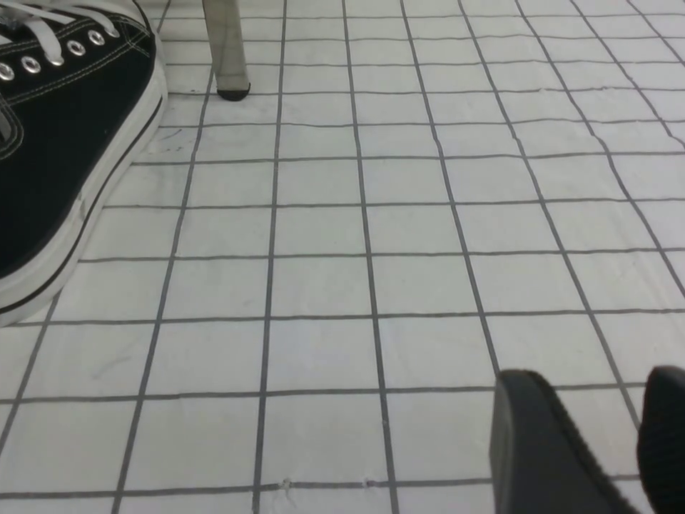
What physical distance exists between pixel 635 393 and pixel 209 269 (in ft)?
0.740

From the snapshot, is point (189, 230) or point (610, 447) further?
point (189, 230)

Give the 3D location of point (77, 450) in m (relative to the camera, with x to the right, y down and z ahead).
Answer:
(-0.115, 0.084, 0.280)

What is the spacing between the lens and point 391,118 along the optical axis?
0.481 metres

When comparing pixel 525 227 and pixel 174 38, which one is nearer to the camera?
pixel 525 227

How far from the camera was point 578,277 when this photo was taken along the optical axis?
352 millimetres

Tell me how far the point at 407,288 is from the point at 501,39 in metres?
0.326

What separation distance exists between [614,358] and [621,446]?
0.049m

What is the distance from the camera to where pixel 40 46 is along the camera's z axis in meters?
0.364

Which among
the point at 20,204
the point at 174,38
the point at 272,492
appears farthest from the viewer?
the point at 174,38

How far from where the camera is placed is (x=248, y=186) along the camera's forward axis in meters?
0.423

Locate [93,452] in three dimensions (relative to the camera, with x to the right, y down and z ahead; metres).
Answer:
(-0.108, 0.085, 0.279)

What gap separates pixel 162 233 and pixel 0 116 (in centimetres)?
10.5

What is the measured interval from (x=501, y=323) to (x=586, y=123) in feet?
0.700

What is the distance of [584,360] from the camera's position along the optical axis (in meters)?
0.310

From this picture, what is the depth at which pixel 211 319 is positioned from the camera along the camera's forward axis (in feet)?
1.099

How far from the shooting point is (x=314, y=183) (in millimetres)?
422

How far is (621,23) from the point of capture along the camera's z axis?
59.3 centimetres

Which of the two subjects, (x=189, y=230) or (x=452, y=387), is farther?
(x=189, y=230)

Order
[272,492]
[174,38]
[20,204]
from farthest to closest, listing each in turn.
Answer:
[174,38], [20,204], [272,492]

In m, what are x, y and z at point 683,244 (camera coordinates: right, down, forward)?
(0.193, -0.007, 0.371)

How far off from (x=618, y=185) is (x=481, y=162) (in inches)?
3.39

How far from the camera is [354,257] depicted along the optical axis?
368 millimetres
